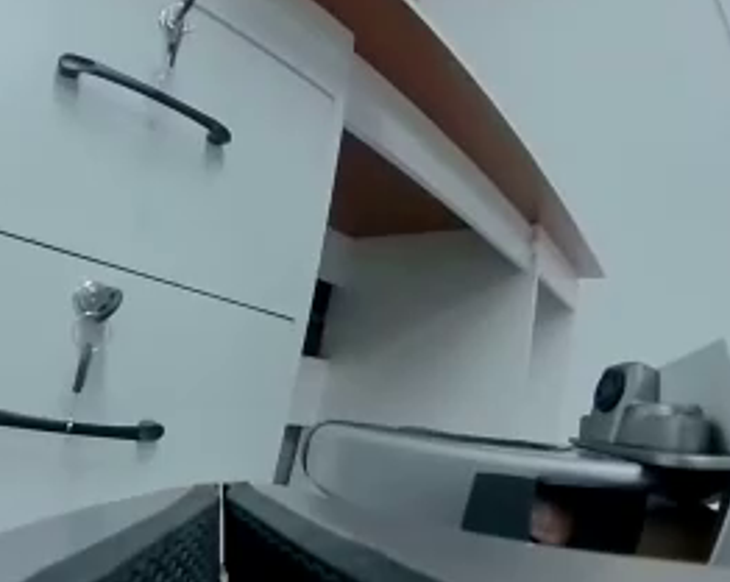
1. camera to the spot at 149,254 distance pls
Somewhere near 21.6 cm.
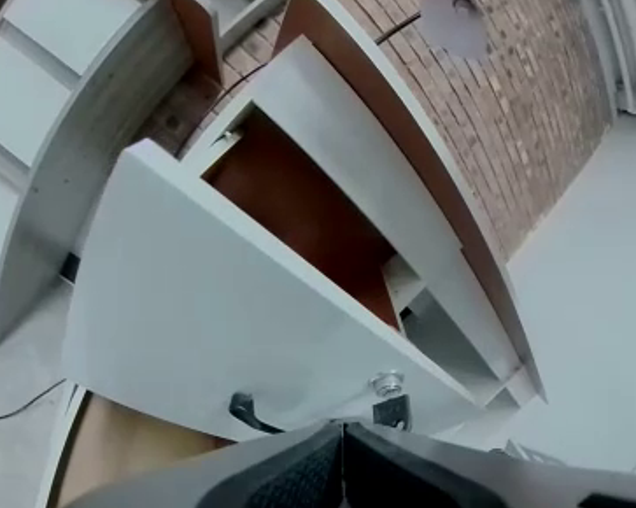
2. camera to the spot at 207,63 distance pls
Somewhere near 51.3 cm.
